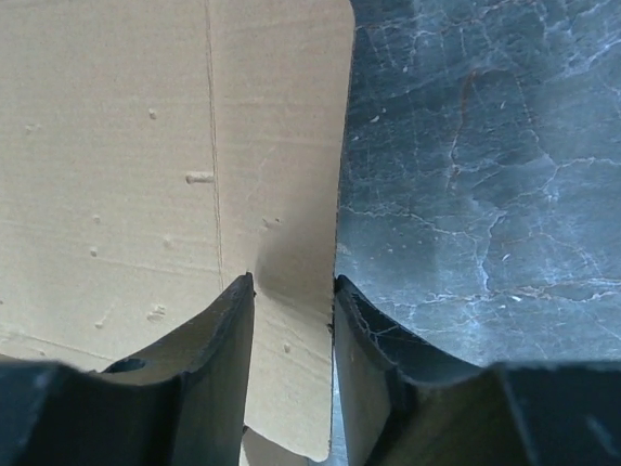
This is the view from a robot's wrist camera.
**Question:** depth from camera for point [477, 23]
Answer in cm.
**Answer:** Approximately 12.6 cm.

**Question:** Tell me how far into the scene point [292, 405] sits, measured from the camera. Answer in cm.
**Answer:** Approximately 18.0 cm.

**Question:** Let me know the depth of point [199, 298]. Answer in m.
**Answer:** Approximately 0.178 m.

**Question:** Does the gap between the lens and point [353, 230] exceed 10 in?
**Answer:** No.

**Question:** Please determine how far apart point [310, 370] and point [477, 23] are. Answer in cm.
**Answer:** Approximately 13.4 cm.

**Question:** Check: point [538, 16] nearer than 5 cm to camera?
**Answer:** No.

